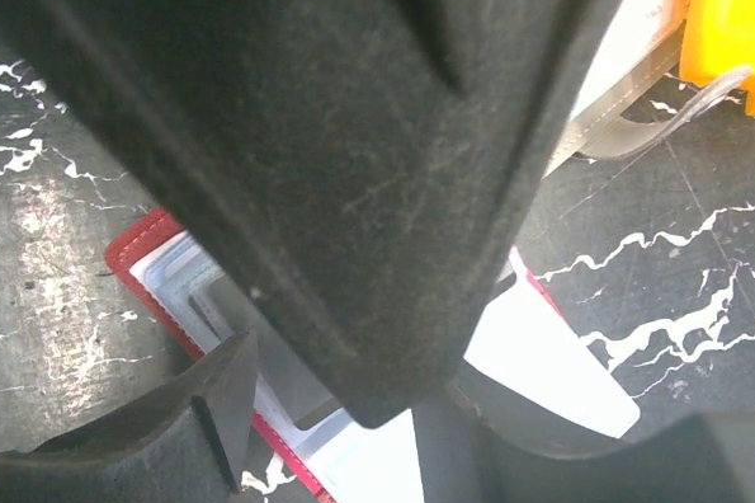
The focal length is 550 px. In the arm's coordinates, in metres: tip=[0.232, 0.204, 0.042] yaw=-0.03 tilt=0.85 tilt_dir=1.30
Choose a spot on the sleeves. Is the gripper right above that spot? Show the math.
Sleeves: at (536, 361)
Where the gripper would land: (290, 321)
Offset right in the picture ≈ 0.089 m
Offset up in the picture ≈ -0.018 m
Picture right, in the arm's axes = (cos(yaw), sin(yaw)) = (cos(-0.03), sin(-0.03)) = (1.000, -0.030)
Picture up, in the arm's axes = (-sin(yaw), cos(yaw)) = (0.030, 1.000)
Move = offset right × picture right + offset up × picture up = 0.089 × (1.000, -0.030) + (-0.018) × (0.030, 1.000) = (0.088, -0.021) m
Goal = tip + move = (0.232, 0.204) + (0.088, -0.021) = (0.320, 0.183) m
Length of the move = √(0.088² + (-0.021)²) = 0.090 m
Lined up (within 0.02 m)? 0.090 ≥ 0.02, so no
